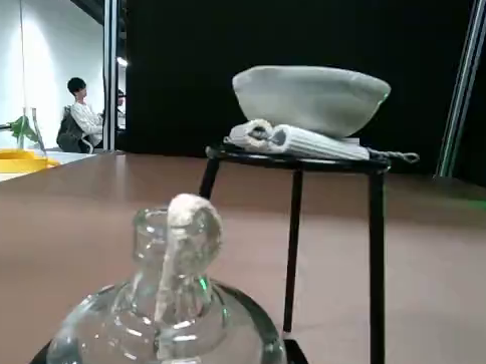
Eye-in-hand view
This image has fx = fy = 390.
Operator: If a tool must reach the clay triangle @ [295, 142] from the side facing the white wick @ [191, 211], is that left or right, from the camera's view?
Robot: Left
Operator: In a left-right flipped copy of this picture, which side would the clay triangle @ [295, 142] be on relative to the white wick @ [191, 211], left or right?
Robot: Left
